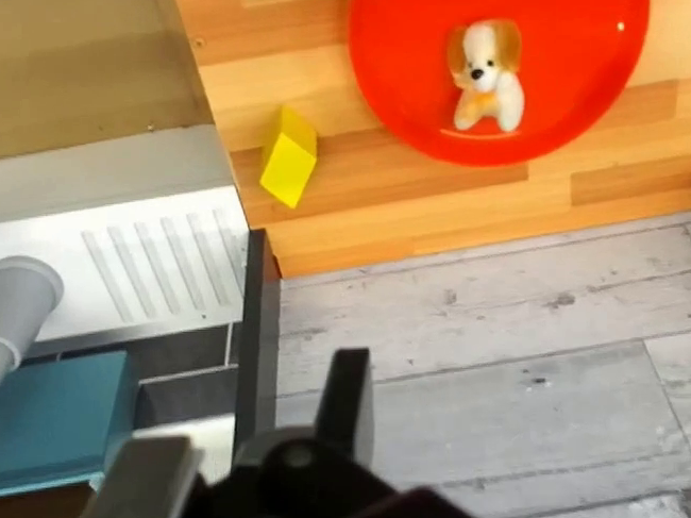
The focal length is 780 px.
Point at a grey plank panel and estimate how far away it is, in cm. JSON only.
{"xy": [539, 403], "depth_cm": 46.2}
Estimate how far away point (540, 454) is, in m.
0.435
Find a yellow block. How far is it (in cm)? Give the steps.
Location: (289, 159)
Edge pixels: (276, 200), (303, 118)
Apparent span = sqrt((303 - 276)^2 + (200 - 118)^2) = 86 px
Real span: about 5.6 cm
Distance = focal length * real span / apparent span = 780 * 5.6 / 86 = 50.8 cm
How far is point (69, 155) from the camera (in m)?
0.581
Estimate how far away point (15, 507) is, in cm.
52.7
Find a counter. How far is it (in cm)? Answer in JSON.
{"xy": [401, 196], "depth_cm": 54.9}
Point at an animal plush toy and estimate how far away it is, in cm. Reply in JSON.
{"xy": [489, 79], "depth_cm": 45.2}
